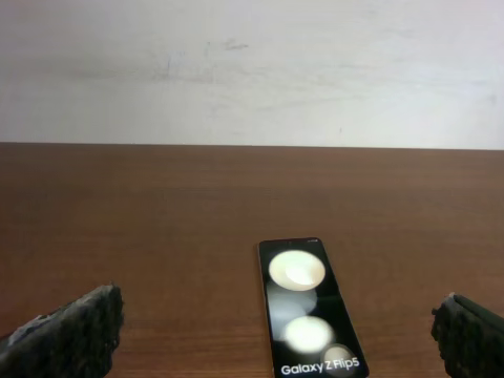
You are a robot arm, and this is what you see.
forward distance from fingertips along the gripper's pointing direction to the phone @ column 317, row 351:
11.0 centimetres
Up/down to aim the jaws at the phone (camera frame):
down
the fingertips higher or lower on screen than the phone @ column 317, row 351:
higher
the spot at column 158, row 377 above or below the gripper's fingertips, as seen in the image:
below
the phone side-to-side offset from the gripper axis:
right: 2.5 centimetres
